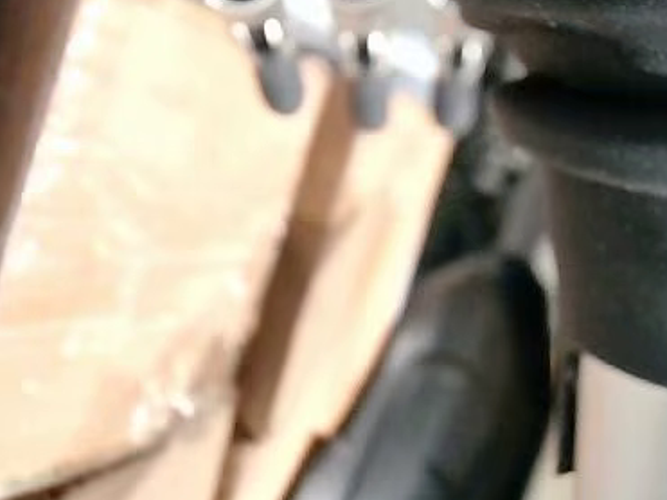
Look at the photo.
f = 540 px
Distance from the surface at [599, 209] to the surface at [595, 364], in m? Roughly 0.027m
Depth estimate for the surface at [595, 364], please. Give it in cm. Roughly 7.9cm
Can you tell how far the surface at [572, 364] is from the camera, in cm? Roughly 8.6cm
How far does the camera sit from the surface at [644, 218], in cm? Roughly 6.2cm
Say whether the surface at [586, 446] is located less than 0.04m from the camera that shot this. No
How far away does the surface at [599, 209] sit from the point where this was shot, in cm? Roughly 6.5cm
